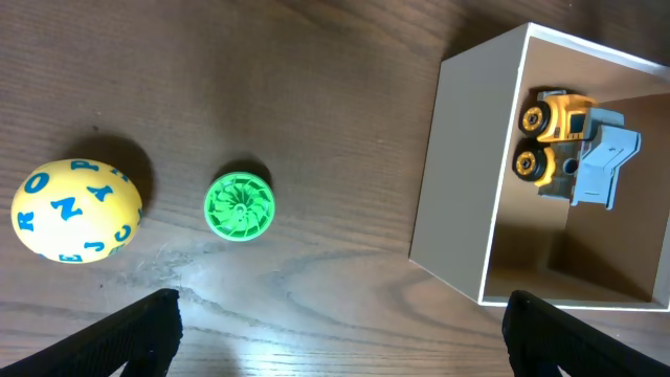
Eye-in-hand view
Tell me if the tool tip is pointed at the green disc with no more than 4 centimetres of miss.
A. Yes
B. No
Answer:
B
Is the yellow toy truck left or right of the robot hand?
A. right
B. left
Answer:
A
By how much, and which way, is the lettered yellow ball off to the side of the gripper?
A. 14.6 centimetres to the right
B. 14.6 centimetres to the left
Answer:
B
